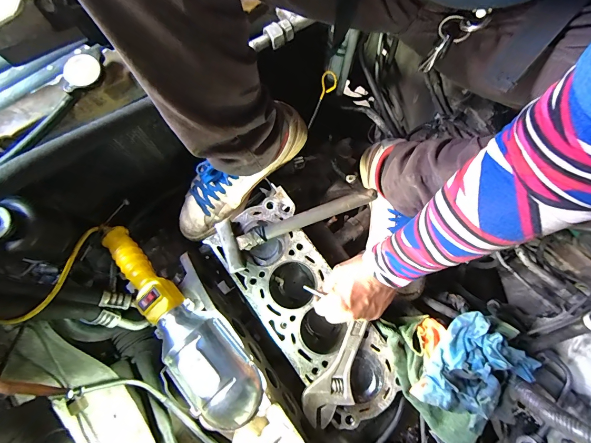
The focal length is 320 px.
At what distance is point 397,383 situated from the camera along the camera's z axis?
1.574 ft

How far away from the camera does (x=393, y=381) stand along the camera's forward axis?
481mm

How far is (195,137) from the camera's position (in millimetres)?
366

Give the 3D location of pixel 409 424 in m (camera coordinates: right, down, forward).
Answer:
(0.191, 0.341, 0.535)

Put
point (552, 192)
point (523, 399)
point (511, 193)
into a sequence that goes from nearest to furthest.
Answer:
point (552, 192)
point (511, 193)
point (523, 399)

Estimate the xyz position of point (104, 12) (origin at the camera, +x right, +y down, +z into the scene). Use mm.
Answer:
(-134, -147, 223)

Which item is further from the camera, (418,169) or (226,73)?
(418,169)

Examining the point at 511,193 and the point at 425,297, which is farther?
the point at 425,297

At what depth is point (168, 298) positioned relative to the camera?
41.0 centimetres

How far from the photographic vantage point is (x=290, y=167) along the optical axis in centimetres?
58.3

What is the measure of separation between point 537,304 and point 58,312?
0.818m

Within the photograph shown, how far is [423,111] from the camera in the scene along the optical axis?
0.622 m

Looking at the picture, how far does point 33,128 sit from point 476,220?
1.572 ft

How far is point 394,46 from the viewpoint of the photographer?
2.037 feet

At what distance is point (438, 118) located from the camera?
22.43 inches

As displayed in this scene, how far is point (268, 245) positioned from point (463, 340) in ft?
1.002

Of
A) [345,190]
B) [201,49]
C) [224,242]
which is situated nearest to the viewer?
[201,49]

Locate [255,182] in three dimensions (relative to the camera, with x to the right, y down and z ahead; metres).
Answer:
(-0.065, -0.064, 0.517)

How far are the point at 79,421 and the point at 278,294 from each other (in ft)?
1.140

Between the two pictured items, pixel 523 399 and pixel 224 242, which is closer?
pixel 523 399

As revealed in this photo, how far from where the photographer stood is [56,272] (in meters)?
0.434

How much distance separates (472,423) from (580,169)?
36.1 centimetres

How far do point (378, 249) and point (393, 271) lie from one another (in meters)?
0.035
